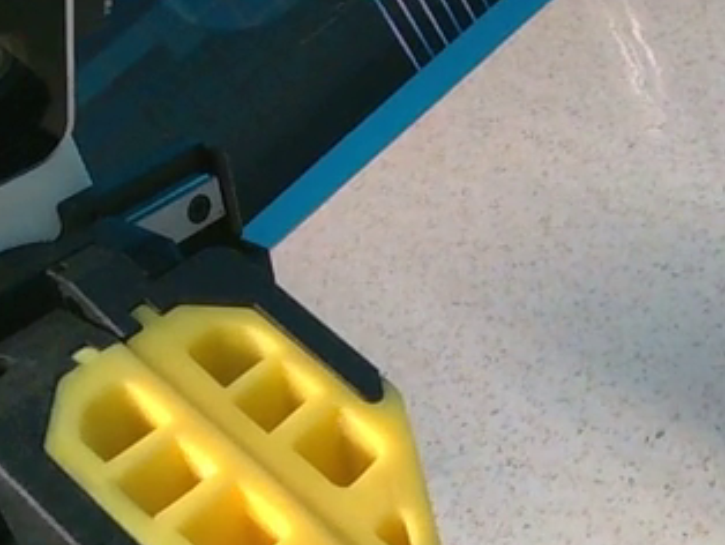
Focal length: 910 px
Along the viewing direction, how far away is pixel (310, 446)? approx. 0.129 meters
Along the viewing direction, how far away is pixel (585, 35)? approx. 0.729 meters
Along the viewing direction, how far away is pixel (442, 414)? approx. 0.519 meters
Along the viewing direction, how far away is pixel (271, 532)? approx. 0.119 meters
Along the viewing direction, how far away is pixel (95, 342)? approx. 0.136 meters
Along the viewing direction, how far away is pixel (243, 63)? approx. 0.776 meters
